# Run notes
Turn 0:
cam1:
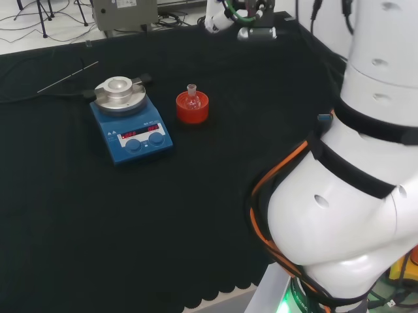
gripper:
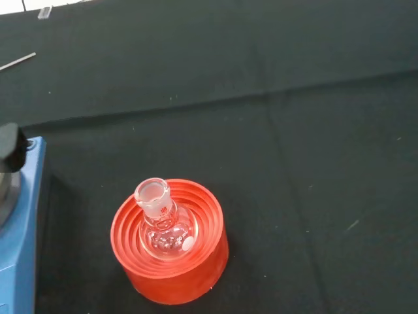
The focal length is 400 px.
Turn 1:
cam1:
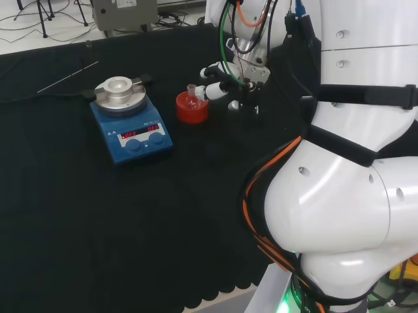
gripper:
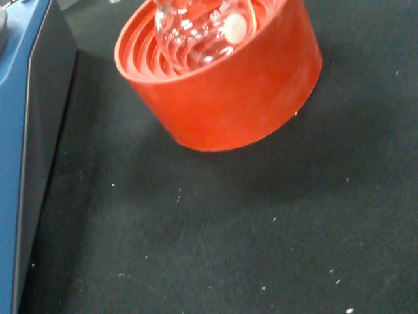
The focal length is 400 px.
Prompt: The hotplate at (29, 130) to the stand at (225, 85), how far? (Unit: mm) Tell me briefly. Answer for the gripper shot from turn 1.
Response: Straight-line distance, the hotplate at (29, 130) to the stand at (225, 85): 124mm.

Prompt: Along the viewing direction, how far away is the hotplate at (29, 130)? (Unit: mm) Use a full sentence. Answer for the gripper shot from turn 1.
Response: Looking through the camera, the hotplate at (29, 130) is about 226mm away.

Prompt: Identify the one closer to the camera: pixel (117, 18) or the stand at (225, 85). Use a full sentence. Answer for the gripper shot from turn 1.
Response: For pixel (117, 18) versus the stand at (225, 85), closer to the camera is the stand at (225, 85).

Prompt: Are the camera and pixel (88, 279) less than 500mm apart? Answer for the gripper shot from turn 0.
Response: Yes

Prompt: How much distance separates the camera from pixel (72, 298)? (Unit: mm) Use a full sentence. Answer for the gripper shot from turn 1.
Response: The camera sees pixel (72, 298) at a depth of 183mm.

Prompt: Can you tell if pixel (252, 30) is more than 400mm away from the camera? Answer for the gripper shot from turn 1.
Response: No

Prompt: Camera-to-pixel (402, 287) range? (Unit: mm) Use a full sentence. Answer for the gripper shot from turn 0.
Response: Seen from the camera, pixel (402, 287) lies at a depth of 323mm.

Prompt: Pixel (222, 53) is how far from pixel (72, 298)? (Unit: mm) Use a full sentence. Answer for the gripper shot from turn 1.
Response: The real-world distance between pixel (72, 298) and pixel (222, 53) is approximately 130mm.

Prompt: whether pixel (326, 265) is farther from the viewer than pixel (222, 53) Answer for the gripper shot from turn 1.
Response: No

